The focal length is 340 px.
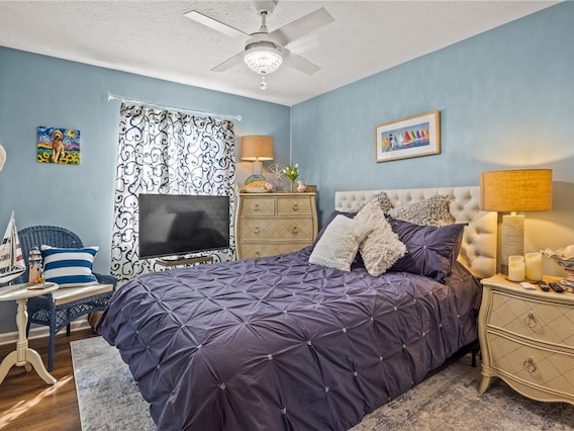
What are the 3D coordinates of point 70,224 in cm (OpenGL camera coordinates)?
(-220, -9, -353)

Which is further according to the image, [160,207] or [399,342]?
[160,207]

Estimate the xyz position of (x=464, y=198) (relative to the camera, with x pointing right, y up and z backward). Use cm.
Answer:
(151, 14, -285)

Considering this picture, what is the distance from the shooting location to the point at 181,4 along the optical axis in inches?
96.6

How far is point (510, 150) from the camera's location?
105 inches

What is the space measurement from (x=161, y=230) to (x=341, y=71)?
2621 mm

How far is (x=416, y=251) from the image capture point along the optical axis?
252cm

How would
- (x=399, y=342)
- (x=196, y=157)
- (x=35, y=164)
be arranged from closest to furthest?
(x=399, y=342)
(x=35, y=164)
(x=196, y=157)

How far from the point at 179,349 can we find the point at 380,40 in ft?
9.50

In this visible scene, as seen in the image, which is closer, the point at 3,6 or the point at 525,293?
the point at 525,293

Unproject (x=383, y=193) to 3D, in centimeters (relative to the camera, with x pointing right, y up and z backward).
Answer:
(99, 22, -347)

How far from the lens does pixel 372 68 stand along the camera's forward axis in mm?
3636

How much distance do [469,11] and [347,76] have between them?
1511mm

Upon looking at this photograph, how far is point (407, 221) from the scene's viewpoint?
299 centimetres

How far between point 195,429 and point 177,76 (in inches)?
145

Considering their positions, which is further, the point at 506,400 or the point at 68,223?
the point at 68,223

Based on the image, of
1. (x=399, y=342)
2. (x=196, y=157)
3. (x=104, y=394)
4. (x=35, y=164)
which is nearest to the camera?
(x=399, y=342)

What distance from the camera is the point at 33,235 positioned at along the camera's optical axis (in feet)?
10.7

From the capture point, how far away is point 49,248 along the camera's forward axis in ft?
10.6

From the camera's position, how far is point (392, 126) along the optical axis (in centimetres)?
357

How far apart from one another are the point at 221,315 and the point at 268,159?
3302 mm

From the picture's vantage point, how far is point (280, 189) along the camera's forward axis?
4.88 metres

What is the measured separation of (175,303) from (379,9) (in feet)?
7.99
